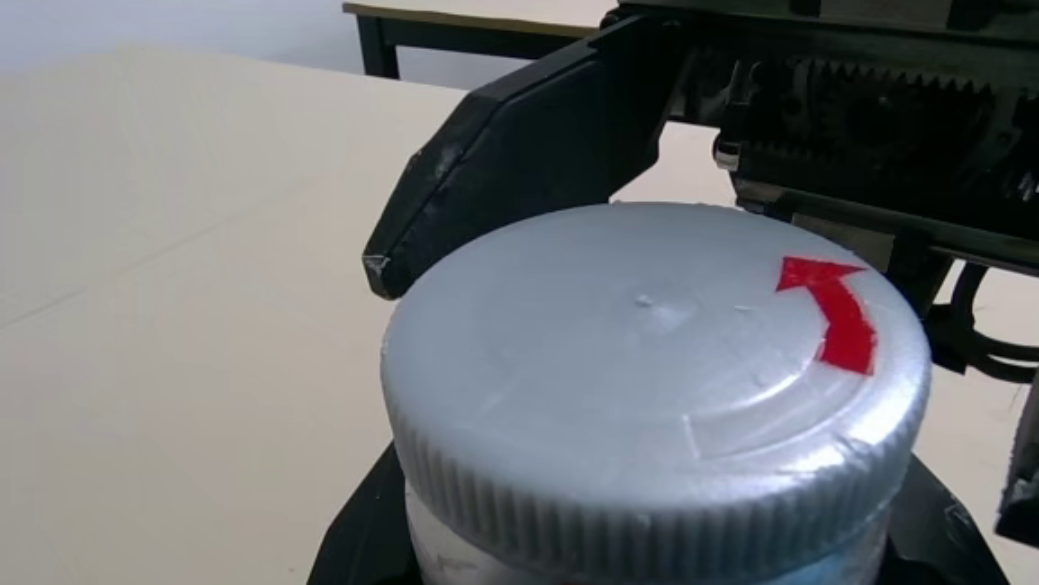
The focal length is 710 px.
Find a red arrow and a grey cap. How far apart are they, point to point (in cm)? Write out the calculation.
Red arrow: at (850, 339), depth ≈ 7.3 cm
Grey cap: at (645, 396), depth ≈ 6.7 cm
Offset in the image plane ≈ 2.2 cm
Depth offset = 7.3 − 6.7 = 0.6 cm
Total distance = √(offset in the image plane² + depth offset²) = √(2.2² + 0.6²) = 2.3 cm
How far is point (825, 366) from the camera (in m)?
0.070
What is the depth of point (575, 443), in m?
0.063
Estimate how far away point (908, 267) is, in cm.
14.1
